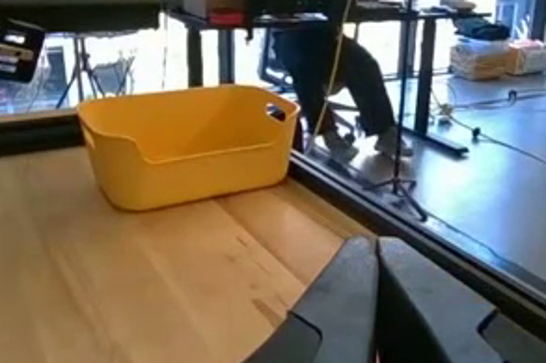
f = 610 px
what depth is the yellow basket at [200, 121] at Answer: That's 68.5 cm.
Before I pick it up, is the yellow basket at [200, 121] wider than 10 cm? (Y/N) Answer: Y
